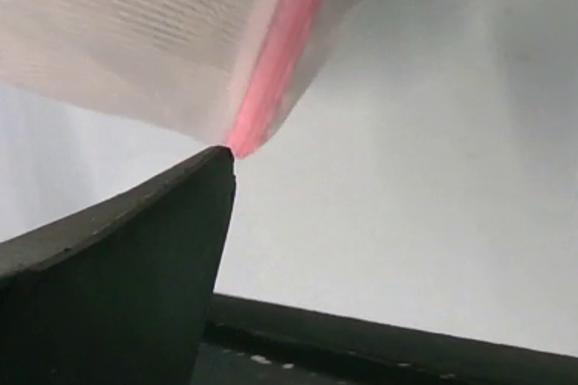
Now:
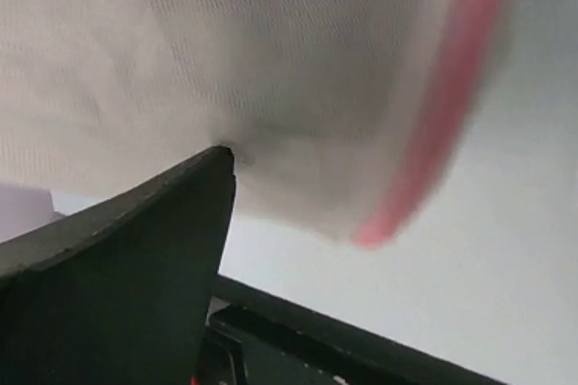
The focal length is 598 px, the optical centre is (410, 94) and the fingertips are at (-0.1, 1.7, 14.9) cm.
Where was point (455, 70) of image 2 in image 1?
[303, 0]
